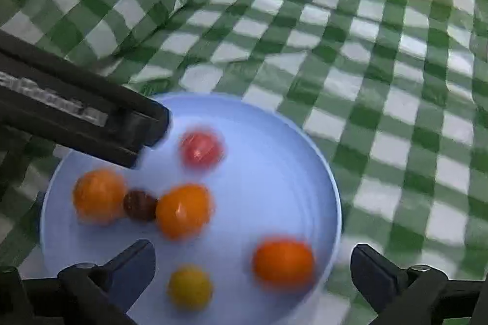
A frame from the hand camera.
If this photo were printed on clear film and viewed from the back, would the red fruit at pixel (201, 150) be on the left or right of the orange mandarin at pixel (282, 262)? right
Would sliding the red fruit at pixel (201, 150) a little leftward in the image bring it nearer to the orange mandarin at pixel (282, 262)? no
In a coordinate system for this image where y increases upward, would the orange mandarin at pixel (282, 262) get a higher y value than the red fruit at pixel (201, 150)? no
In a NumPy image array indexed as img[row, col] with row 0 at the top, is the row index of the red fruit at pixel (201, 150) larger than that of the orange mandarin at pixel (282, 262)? no
